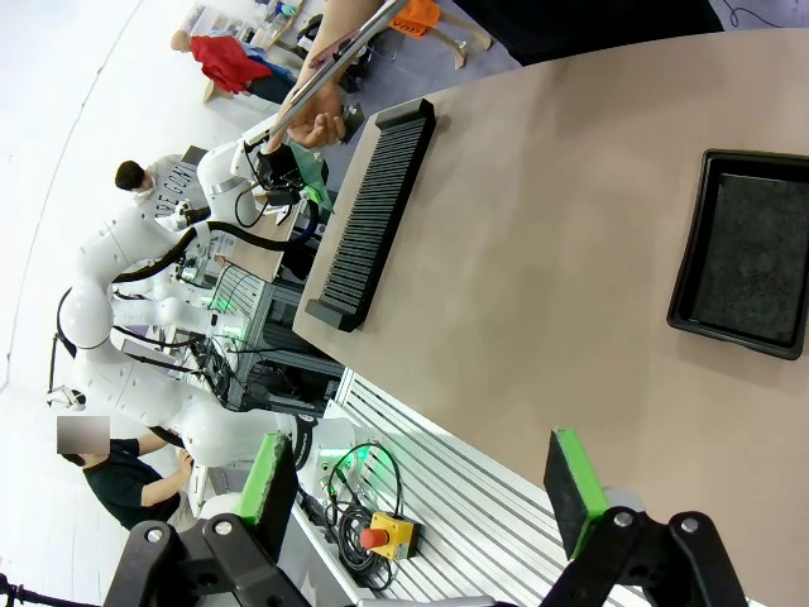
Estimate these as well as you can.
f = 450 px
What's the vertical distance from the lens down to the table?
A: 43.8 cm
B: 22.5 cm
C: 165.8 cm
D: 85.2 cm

A

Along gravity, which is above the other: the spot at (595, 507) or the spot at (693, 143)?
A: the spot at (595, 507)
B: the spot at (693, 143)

A

